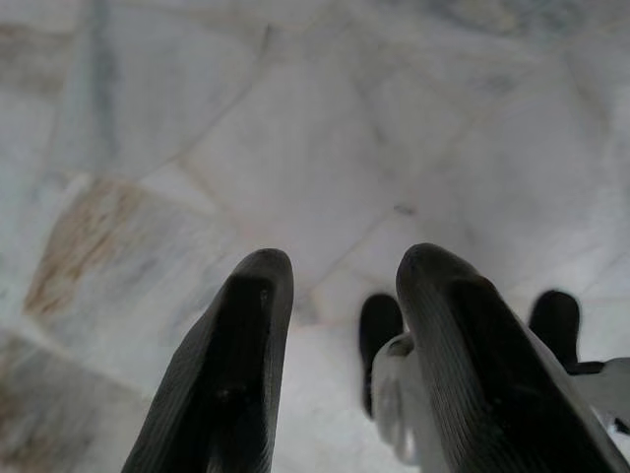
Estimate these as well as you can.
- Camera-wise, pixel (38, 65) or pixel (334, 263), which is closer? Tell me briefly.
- In the depth comparison of pixel (38, 65) and pixel (334, 263), the closer one is pixel (334, 263).
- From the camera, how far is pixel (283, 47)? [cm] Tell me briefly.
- Pixel (283, 47) lies at roughly 69.7 centimeters from the camera.
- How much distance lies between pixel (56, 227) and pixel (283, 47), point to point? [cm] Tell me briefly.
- In the real scene, pixel (56, 227) and pixel (283, 47) are separated by 51.2 centimeters, point to point.
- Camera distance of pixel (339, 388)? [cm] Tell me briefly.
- The z-distance from the camera to pixel (339, 388) is 65.8 centimeters.
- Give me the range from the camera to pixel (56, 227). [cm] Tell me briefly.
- In this image, the depth of pixel (56, 227) is roughly 70.9 centimeters.
